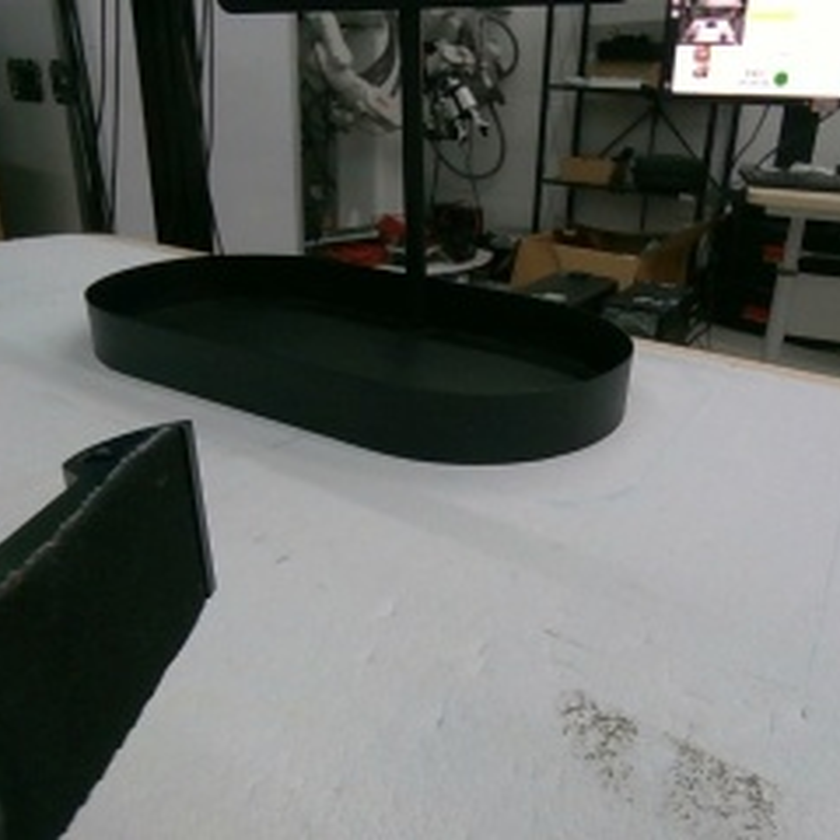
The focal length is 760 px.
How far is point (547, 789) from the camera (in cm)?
16.1
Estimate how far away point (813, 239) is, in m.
2.44
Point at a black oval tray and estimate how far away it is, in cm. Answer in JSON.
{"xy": [484, 355], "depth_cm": 41.9}
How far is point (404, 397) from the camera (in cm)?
29.1
